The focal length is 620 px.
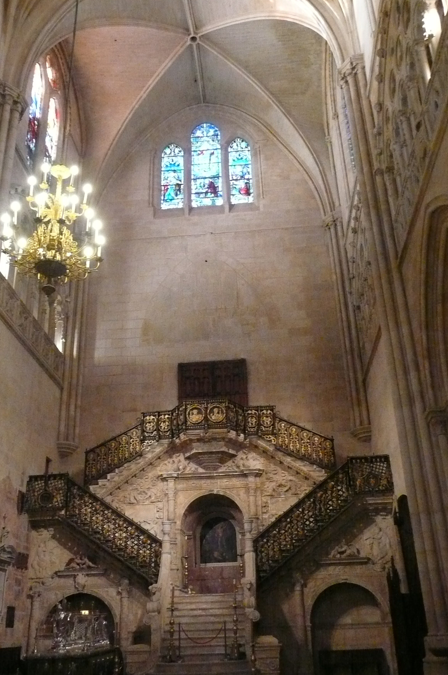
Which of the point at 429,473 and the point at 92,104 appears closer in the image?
the point at 429,473

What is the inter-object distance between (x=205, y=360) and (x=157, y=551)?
645 centimetres

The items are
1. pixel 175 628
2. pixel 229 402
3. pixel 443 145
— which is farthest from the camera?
pixel 229 402

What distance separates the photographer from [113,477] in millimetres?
14513

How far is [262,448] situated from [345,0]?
32.8ft

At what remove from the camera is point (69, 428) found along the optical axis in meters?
15.8

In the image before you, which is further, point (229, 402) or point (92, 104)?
point (92, 104)

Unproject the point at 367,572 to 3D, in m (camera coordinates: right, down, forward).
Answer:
(2.73, 4.49, 11.70)

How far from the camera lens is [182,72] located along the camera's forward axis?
757 inches

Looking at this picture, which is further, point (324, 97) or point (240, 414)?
point (324, 97)

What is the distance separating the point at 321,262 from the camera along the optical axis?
18172 millimetres

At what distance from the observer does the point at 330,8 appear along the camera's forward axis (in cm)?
1335

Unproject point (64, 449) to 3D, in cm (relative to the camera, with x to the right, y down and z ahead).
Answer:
(-404, 284, 1555)

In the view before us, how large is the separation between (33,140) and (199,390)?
25.1 ft

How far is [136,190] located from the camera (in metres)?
19.8

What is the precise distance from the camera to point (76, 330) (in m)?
17.0

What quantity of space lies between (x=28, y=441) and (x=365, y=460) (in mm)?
7266

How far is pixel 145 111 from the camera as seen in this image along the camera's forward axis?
64.1 feet

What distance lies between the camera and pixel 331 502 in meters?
12.3

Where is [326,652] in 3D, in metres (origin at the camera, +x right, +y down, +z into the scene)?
(1.94, 6.01, 11.66)

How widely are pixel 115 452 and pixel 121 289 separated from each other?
17.5 feet

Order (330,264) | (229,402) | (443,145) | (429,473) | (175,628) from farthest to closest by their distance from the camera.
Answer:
(330,264) → (229,402) → (175,628) → (429,473) → (443,145)

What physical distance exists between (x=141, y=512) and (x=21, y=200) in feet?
24.8
